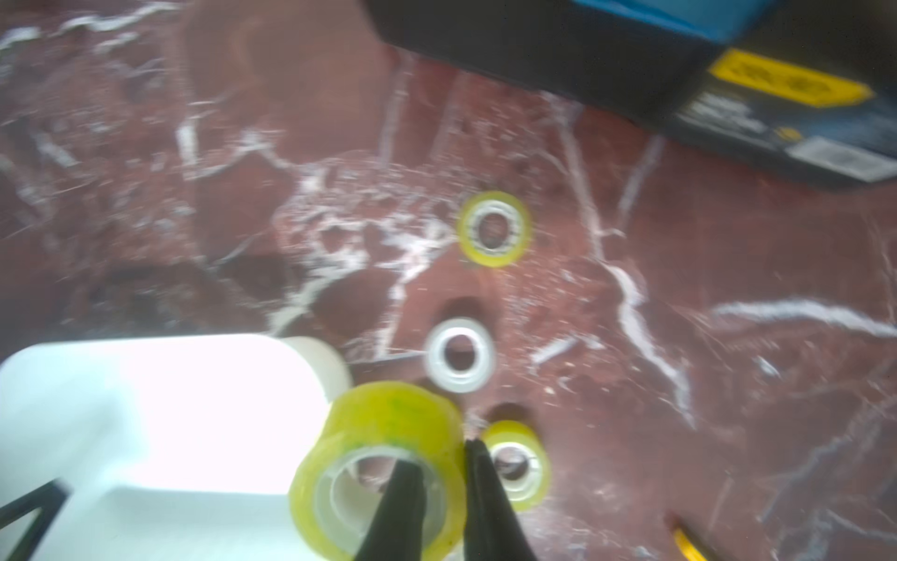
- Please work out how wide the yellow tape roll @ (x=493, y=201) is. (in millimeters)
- Approximately 50 millimeters.
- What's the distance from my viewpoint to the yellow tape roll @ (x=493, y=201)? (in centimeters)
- The yellow tape roll @ (x=493, y=201) sits about 21.5 centimeters away.
